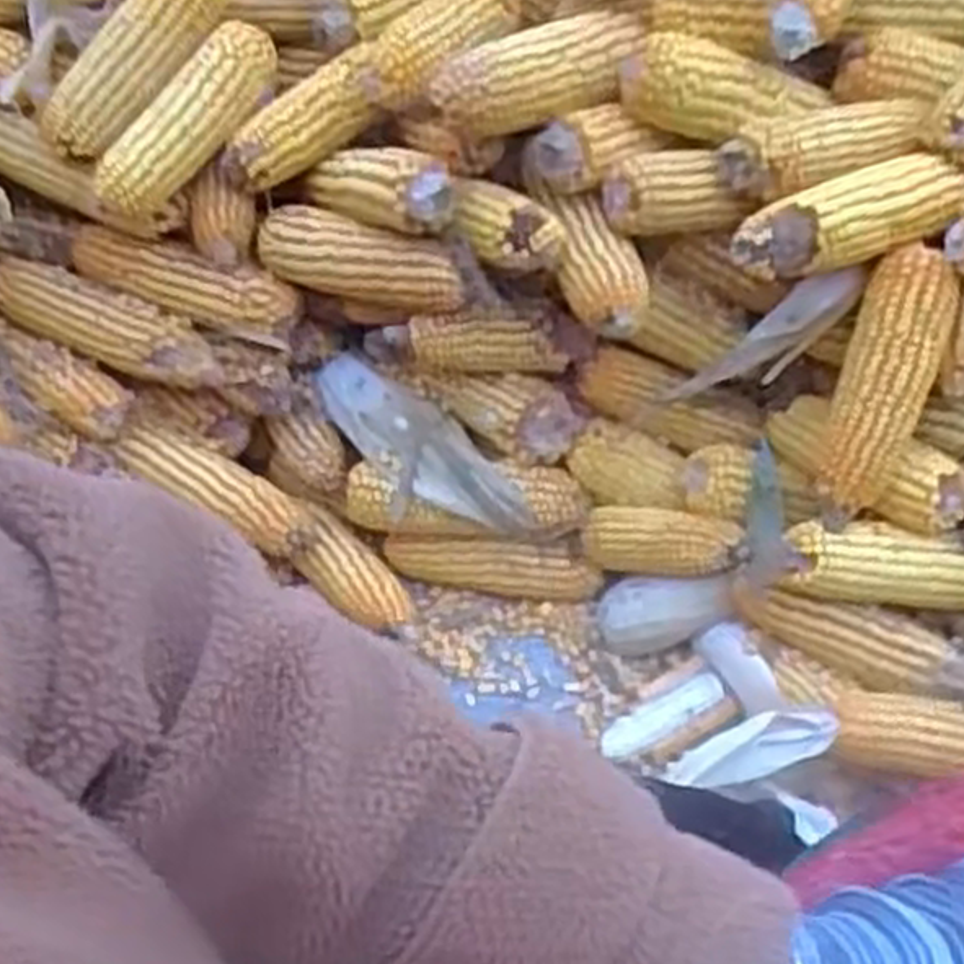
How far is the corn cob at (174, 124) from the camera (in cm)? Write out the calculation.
Endpoints: (266, 33), (105, 216)
Physical size ~ 15.3 cm
Size in pixels = sqrt((266 - 105)**2 + (216 - 33)**2) = 244 px
Focal length ~ 1290 px
Depth = focal length * physical size / size in pixels = 1290 * 15.3 / 244 = 80.9 cm
